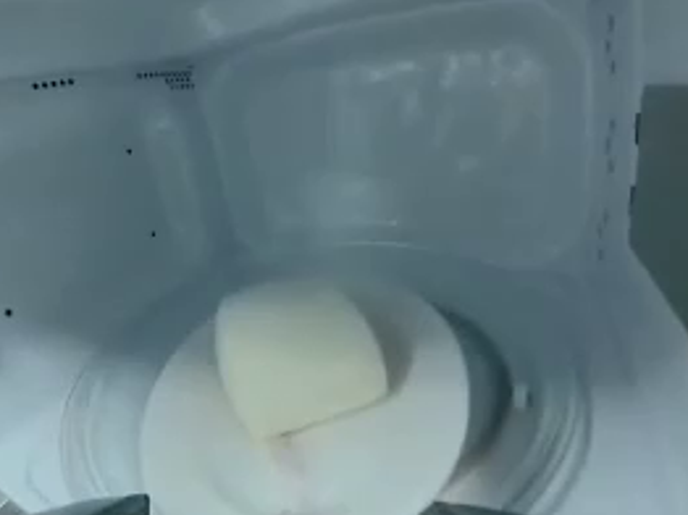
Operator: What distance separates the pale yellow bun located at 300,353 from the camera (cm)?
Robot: It's about 13.8 cm away.
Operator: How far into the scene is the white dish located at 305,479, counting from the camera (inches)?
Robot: Maybe 4.9 in.
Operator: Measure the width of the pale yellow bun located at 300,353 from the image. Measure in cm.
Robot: My estimate is 5.8 cm.
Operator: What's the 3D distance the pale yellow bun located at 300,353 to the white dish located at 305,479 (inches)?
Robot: 1.7 in or so.
